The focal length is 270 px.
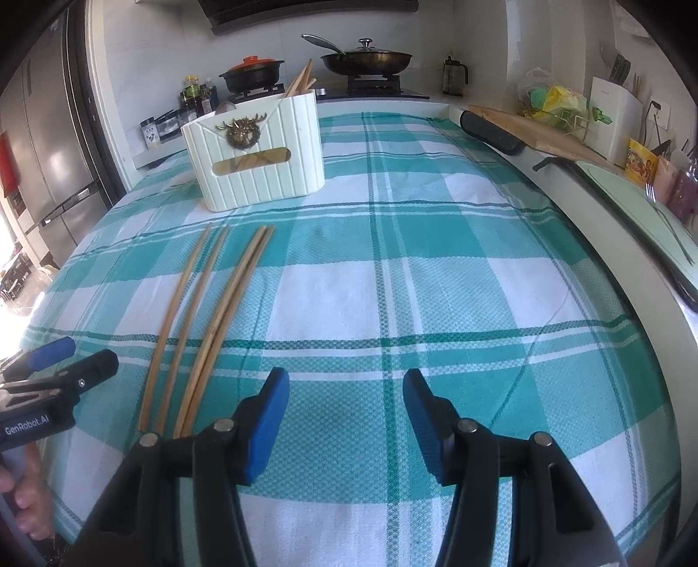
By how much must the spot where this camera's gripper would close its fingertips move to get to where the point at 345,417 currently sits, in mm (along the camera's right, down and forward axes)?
(-1, 26, 7)

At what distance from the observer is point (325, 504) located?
0.104 m

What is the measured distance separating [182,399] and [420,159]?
1.377ft

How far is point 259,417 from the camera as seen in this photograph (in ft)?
0.263

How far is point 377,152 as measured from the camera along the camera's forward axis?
39.0 cm

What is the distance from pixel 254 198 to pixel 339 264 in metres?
0.163

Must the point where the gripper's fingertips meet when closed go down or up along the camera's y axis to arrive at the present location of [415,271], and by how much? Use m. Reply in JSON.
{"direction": "up", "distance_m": 0.061}

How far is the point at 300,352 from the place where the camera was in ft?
0.545

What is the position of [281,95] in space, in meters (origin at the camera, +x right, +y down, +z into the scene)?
(-0.092, -0.296, 0.292)

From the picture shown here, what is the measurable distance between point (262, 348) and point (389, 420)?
93mm

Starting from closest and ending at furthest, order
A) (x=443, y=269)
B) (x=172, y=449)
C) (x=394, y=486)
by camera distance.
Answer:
(x=172, y=449) < (x=394, y=486) < (x=443, y=269)

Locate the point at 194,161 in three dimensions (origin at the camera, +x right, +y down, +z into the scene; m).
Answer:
(-0.177, -0.166, 0.248)

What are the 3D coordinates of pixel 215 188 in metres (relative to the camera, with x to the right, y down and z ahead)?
(-0.158, -0.139, 0.279)

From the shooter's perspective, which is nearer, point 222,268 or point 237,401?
point 237,401

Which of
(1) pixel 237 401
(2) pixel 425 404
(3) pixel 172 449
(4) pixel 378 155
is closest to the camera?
(3) pixel 172 449

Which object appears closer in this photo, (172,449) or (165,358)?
(172,449)

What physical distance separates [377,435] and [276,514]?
2.71 inches

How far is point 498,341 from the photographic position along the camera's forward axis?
0.516 ft

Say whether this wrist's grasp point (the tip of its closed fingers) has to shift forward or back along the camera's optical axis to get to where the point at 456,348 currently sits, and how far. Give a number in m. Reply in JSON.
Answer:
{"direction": "forward", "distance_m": 0.029}

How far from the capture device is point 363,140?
44.7 centimetres

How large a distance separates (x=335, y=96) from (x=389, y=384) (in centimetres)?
83.1

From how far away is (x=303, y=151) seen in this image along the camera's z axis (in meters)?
0.263

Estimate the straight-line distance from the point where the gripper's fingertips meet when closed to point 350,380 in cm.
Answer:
2.4

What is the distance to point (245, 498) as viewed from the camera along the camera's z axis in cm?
10.5

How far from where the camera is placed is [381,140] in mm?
441

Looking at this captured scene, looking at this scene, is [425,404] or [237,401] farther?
[237,401]

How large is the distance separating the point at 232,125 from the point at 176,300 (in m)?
0.190
